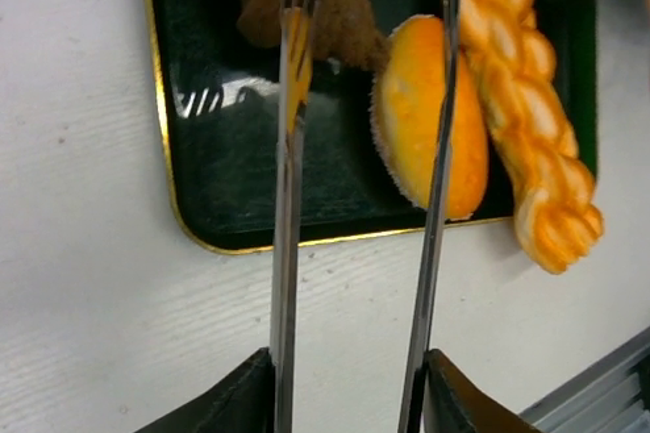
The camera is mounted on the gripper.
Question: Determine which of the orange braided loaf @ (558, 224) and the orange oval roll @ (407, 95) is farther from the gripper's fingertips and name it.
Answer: The orange braided loaf.

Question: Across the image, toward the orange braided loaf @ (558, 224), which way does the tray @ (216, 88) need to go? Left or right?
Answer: Right.

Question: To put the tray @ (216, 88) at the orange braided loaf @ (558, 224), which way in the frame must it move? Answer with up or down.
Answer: Down.

